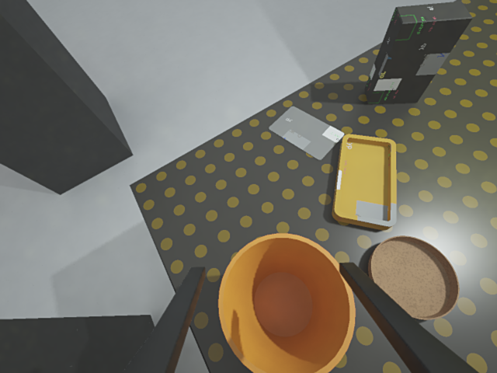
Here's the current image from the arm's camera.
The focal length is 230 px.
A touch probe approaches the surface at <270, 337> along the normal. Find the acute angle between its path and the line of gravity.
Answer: 80°
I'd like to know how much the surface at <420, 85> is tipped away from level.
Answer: 90°
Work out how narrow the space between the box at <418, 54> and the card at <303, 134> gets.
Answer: 2.5 inches
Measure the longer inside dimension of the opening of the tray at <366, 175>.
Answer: 3.9 inches
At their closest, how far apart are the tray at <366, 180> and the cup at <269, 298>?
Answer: 2.7 inches
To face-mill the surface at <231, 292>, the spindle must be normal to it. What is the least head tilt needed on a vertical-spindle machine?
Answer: 81°
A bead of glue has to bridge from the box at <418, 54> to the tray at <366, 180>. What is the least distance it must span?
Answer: 2.7 inches
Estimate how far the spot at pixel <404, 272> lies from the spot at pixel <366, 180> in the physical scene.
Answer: 3.9 inches
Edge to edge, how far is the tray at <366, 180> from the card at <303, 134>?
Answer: 0.2 inches
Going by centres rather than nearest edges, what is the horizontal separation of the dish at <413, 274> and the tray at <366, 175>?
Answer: 4.1 inches
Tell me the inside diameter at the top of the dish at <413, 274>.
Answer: 2.7 inches
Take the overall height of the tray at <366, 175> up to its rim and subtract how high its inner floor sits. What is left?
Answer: 0.3 inches
